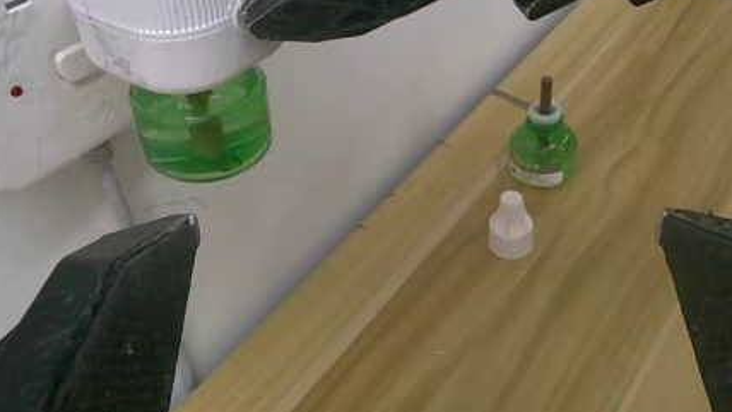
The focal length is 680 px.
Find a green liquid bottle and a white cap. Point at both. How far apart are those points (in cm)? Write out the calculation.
Green liquid bottle: at (544, 142), depth ~ 42.7 cm
White cap: at (510, 224), depth ~ 39.6 cm
Gap across the image ~ 5.7 cm
Depth gap = 42.7 - 39.6 = 3.1 cm
Straight-line distance = sqrt(gap across the image**2 + depth gap**2) = sqrt(5.7**2 + 3.1**2) = 6.5 cm
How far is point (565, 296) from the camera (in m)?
0.38
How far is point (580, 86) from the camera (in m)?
0.51
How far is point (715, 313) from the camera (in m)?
0.09
